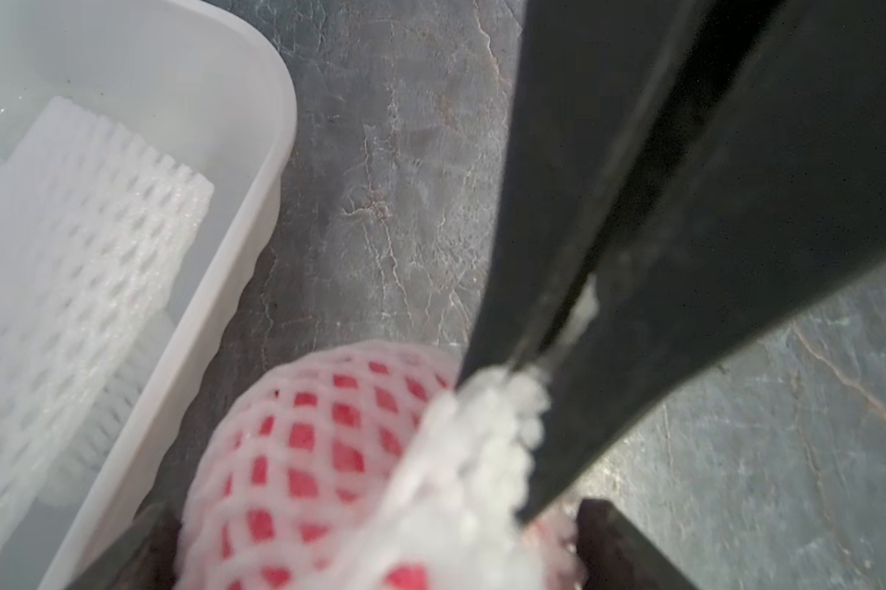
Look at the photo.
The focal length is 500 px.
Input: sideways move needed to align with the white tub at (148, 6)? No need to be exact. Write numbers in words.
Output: eight centimetres left
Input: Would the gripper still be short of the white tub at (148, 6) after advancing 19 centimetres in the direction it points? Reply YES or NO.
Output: NO
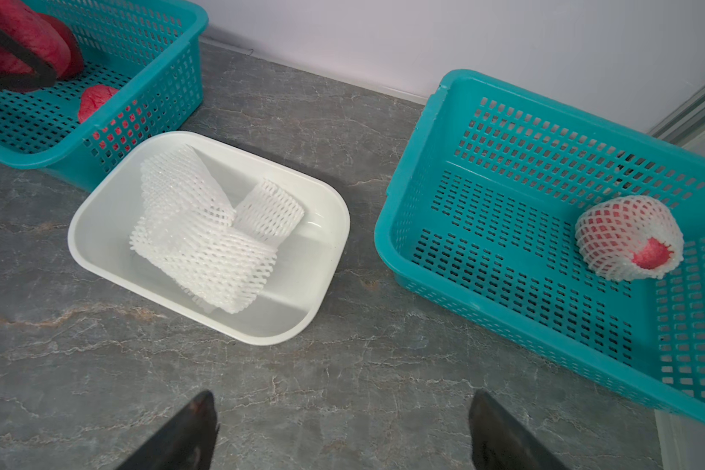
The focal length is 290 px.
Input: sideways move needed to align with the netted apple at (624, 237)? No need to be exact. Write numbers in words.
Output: twenty-nine centimetres right
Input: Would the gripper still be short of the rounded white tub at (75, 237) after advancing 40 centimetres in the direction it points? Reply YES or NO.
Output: NO
